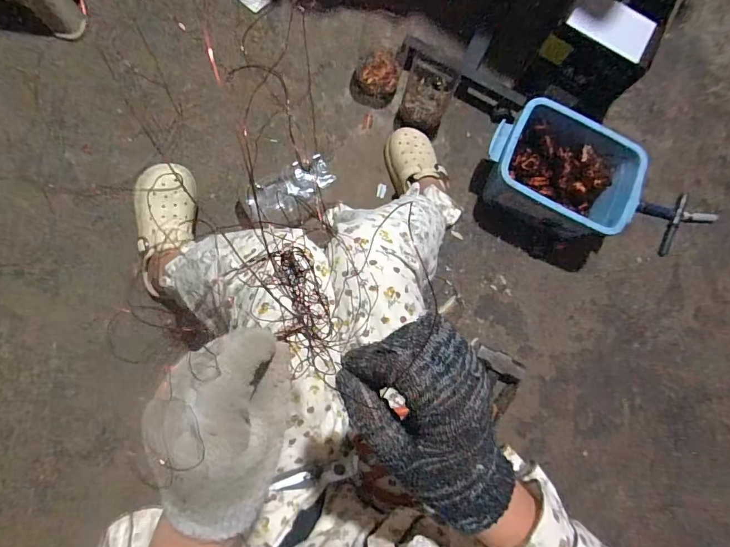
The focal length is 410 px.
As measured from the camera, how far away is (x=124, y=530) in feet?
0.994

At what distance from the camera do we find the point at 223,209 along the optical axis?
0.861 metres

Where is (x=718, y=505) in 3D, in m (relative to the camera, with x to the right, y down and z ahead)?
(0.758, 0.499, 0.867)

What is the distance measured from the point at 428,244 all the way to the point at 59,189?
766 millimetres

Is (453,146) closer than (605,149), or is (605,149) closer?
(605,149)

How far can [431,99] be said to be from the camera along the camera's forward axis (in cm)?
84.1

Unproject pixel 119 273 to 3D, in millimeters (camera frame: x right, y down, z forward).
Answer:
(-497, 1, 836)

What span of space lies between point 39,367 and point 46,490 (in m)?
0.229

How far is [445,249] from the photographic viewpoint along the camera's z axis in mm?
881

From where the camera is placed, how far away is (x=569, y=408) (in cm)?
86.1

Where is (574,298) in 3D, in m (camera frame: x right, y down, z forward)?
(0.447, 0.056, 0.883)

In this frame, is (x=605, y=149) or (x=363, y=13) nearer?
(x=605, y=149)

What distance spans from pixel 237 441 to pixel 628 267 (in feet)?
3.101

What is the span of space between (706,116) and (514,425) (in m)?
0.827

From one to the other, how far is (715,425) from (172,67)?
1365 mm

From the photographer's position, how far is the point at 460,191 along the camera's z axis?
89.1cm

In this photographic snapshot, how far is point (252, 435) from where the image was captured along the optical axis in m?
0.236

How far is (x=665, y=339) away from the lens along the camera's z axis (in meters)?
0.879

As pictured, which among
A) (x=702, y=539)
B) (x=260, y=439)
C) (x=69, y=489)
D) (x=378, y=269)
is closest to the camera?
(x=260, y=439)

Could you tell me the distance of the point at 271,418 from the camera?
0.806ft

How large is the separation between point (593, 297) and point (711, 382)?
295mm

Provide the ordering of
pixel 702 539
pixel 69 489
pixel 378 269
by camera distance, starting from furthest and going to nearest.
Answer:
pixel 702 539, pixel 69 489, pixel 378 269

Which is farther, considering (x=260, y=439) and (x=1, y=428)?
(x=1, y=428)
